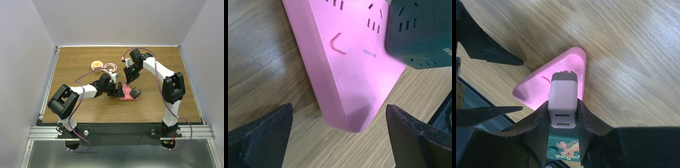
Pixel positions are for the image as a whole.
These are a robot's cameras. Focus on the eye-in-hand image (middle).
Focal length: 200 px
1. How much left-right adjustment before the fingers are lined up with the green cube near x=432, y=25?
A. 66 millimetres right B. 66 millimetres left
A
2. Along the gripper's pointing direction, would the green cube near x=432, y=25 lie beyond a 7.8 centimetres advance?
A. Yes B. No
B
